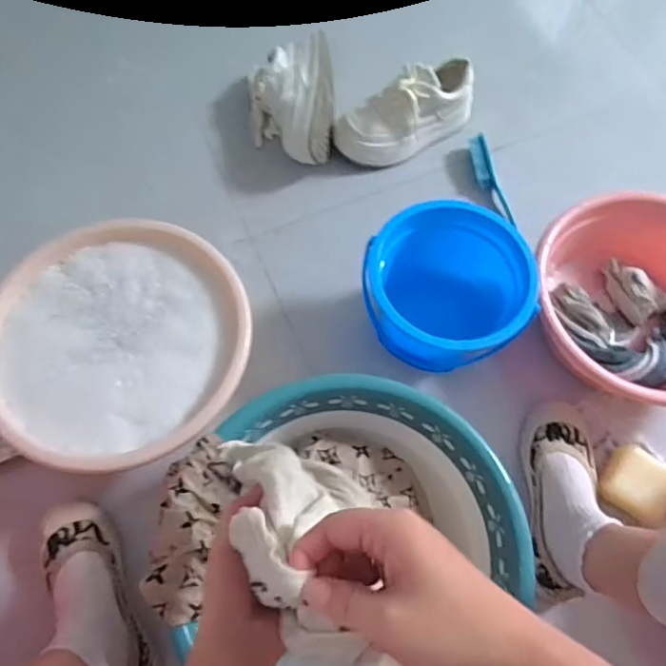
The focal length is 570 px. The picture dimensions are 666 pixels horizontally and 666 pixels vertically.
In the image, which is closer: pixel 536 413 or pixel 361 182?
pixel 536 413

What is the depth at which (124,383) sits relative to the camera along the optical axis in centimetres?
68.8

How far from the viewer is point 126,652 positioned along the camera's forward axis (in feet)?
1.962

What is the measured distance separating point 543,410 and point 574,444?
0.062 meters

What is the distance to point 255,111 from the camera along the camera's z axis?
93.5cm

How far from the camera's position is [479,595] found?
26.2 cm

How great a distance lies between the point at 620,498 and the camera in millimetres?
707

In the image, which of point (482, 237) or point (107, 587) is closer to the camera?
point (107, 587)

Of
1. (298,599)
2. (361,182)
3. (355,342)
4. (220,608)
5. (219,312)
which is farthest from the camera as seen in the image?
(361,182)

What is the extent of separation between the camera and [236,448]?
0.488 metres

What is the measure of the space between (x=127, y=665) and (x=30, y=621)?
17.4cm

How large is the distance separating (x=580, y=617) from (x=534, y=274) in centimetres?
42.1

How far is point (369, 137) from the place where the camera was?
87.3 centimetres

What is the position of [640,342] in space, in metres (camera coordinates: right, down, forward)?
(0.434, 0.014, 0.798)

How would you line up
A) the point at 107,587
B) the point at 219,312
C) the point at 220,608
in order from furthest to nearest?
the point at 219,312
the point at 107,587
the point at 220,608

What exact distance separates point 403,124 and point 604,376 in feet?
1.575

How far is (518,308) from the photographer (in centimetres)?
71.4

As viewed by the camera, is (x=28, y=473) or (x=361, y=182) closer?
(x=28, y=473)

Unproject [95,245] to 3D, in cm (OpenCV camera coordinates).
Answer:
(-31.5, -11.6, 75.3)

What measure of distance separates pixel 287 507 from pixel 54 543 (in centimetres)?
42.9

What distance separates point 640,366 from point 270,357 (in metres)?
0.499

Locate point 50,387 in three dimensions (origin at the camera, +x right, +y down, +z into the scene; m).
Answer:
(-0.334, 0.065, 0.671)

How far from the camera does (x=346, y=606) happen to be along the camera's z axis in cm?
28.3
